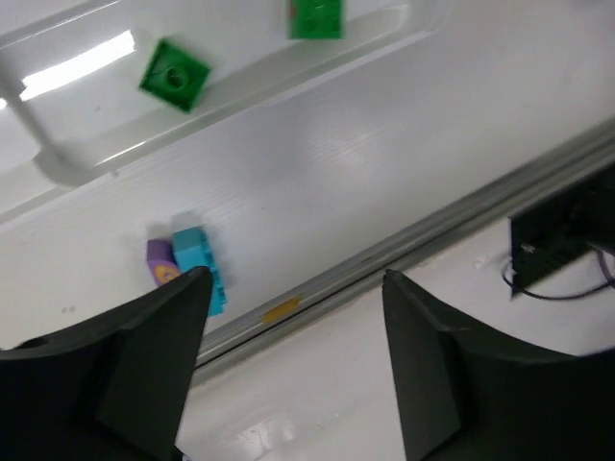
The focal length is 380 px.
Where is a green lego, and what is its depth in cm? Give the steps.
Pixel: (174, 77)
Opposite edges: (163, 99), (187, 54)
Apparent size = sqrt((187 - 163)**2 + (99 - 54)**2) = 51 px
Real size ~ 3.0 cm
Depth = focal length * real size / apparent size = 380 * 3.0 / 51 = 22.4 cm
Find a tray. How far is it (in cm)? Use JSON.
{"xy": [78, 119], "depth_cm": 23.1}
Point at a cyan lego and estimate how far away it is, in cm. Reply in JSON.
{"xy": [190, 245], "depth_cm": 26.8}
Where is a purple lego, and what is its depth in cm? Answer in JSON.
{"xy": [160, 261], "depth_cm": 26.2}
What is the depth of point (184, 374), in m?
0.120
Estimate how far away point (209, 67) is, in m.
0.243
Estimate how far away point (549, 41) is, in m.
0.325
